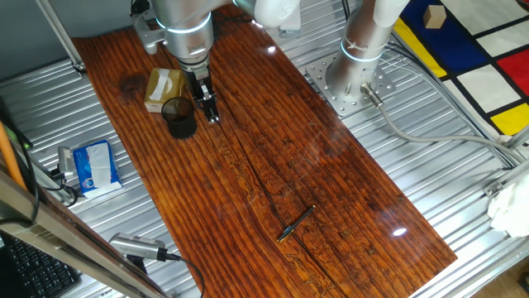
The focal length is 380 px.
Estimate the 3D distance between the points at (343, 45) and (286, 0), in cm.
50.9
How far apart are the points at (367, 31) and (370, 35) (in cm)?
1.6
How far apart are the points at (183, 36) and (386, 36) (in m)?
0.58
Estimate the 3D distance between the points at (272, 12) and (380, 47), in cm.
52.0
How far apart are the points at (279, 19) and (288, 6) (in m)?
0.03
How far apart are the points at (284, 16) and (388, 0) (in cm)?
35.2
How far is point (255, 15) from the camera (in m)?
0.63
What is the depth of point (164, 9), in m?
0.64
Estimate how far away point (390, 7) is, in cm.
89.6
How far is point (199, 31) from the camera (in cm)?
69.8
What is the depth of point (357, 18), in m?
0.98
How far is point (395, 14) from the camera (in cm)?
93.9
